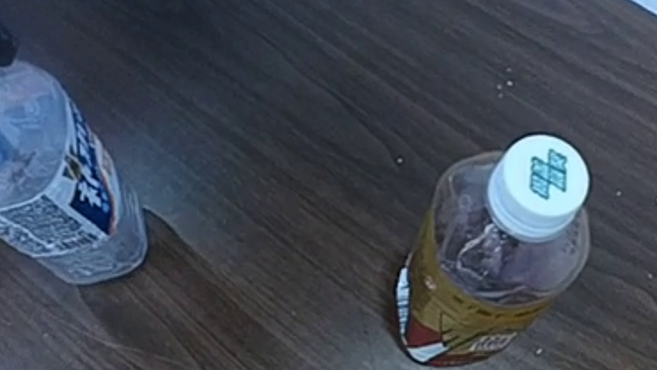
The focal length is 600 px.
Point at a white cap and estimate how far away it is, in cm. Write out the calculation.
Pixel: (542, 180)
Edges: (508, 232), (567, 143)
Size in pixels = √((567 − 508)² + (232 − 143)²) = 107 px
Actual size ≈ 3.4 cm
Depth = focal length × actual size ÷ size in pixels = 600 × 3.4 ÷ 107 = 19.1 cm
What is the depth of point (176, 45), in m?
0.426
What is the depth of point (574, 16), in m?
0.463
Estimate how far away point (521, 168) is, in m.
0.185
